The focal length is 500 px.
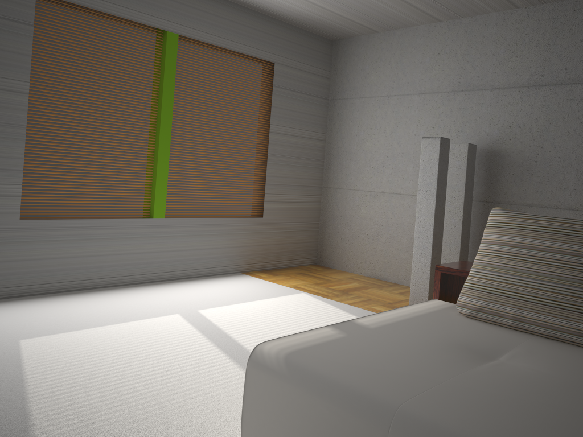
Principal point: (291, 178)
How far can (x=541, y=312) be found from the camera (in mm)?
2437

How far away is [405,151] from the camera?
6137mm

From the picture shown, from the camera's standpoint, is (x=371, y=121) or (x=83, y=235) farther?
(x=371, y=121)

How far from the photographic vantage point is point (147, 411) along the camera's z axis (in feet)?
8.13

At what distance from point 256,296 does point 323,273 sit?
1.61 metres

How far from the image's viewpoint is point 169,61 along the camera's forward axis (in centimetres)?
520

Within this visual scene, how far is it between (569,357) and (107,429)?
2.07 m

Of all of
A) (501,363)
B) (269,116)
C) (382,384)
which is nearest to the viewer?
(382,384)

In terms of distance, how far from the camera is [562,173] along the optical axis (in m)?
4.90

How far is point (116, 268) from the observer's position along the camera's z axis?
4.92 meters

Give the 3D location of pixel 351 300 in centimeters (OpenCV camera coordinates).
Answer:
(61, 124, 511)

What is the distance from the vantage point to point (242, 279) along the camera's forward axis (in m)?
5.71

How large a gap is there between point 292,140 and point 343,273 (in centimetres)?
184

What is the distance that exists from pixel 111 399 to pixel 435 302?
1.88m

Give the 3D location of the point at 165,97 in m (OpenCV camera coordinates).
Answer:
(-1.30, -0.84, 5.19)

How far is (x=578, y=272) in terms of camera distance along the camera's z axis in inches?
95.8

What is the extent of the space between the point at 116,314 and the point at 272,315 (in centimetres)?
128

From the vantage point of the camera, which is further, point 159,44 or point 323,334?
point 159,44

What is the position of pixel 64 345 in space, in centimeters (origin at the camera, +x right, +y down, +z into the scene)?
(-148, 109, 327)

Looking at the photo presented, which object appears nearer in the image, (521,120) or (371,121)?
(521,120)

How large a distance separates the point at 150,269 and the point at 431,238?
2.83 m

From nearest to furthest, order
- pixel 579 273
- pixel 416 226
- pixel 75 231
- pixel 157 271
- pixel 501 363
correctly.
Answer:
pixel 501 363 < pixel 579 273 < pixel 75 231 < pixel 416 226 < pixel 157 271

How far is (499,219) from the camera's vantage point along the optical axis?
2894 millimetres
